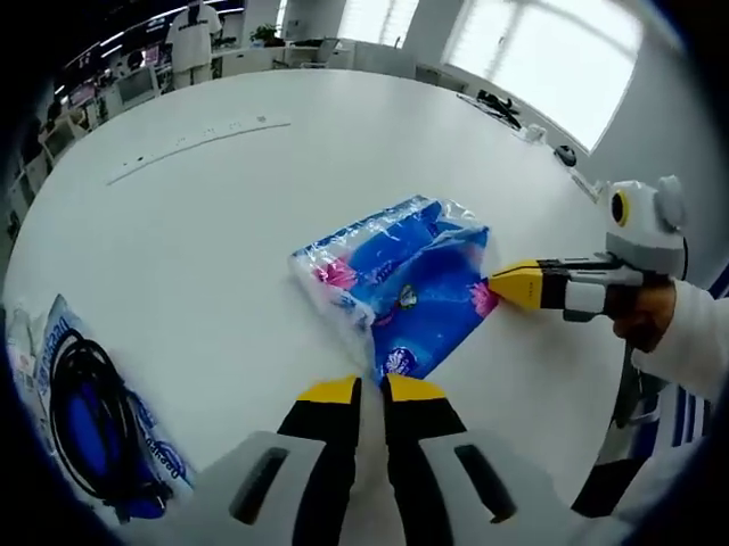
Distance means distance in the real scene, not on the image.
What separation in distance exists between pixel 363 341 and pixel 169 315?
129mm

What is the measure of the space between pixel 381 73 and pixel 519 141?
995mm

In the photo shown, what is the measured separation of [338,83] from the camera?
1.686ft

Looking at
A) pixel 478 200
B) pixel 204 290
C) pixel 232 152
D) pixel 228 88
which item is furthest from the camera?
pixel 228 88

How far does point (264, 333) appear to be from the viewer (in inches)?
5.01

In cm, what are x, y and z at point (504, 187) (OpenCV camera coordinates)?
(21.1, -13.4, 32.7)

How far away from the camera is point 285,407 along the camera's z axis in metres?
0.106

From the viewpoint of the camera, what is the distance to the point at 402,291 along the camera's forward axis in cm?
14.7

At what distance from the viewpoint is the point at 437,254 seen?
15.9 centimetres

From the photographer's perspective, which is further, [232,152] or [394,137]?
[394,137]

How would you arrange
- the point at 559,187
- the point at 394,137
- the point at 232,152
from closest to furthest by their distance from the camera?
the point at 232,152 → the point at 394,137 → the point at 559,187

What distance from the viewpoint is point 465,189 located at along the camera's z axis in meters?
0.279

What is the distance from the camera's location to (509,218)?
0.883 feet

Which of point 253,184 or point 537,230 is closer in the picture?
point 253,184

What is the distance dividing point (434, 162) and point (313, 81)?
48.7cm

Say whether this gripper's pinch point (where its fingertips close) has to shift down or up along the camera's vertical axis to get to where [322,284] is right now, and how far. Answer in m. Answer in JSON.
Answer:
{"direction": "up", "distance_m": 0.043}

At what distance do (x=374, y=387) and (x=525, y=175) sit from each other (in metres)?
0.516

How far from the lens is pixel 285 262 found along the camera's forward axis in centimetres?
15.8

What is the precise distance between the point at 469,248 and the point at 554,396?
151mm

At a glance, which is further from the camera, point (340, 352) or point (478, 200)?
point (478, 200)

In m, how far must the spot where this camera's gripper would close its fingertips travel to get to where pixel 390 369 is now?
0.014

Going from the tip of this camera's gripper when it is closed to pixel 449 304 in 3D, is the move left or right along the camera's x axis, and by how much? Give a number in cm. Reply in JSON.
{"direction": "right", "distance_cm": 5.6}

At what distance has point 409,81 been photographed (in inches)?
32.97

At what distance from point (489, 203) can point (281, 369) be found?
0.960 ft

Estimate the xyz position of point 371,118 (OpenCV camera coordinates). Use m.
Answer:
(-0.001, -0.265, 0.358)

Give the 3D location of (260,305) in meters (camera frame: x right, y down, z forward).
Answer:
(-0.069, 0.021, 0.136)

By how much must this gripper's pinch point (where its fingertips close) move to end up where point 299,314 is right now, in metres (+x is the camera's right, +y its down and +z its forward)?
(-0.042, -0.024, 0.015)
